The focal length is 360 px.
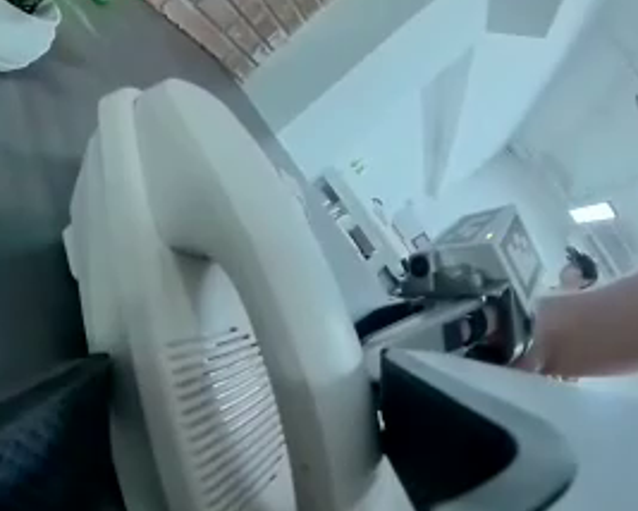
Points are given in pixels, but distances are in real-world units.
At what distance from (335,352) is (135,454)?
0.072 m

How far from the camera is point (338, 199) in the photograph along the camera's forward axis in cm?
172.4

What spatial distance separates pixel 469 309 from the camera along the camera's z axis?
0.851 feet

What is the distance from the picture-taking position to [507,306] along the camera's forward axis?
26.1 cm

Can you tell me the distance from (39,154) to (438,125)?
2503 millimetres

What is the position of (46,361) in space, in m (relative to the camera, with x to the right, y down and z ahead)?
(-0.090, 0.041, 0.102)

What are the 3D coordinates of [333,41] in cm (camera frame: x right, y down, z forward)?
(5.4, -52.4, 80.0)

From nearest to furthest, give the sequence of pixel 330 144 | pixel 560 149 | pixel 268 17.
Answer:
pixel 268 17 < pixel 330 144 < pixel 560 149

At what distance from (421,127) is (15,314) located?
2437mm

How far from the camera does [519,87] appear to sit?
2220 mm

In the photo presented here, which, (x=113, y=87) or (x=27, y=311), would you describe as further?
(x=113, y=87)

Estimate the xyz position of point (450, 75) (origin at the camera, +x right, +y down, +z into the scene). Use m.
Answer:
(0.636, -0.795, 1.522)

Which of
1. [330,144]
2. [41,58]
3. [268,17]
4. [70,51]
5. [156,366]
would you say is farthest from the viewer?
[330,144]

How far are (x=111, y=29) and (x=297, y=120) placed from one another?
0.582m

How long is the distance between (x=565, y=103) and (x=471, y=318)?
14.125 ft

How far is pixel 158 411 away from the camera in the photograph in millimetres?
83

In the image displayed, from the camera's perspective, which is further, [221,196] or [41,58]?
[41,58]

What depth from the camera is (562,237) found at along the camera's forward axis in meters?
4.914

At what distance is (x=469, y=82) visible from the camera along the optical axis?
1.482 meters

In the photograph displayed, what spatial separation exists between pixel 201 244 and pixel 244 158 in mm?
29

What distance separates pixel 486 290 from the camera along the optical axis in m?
0.268

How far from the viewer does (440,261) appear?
0.304 m

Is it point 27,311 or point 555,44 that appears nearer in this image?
point 27,311
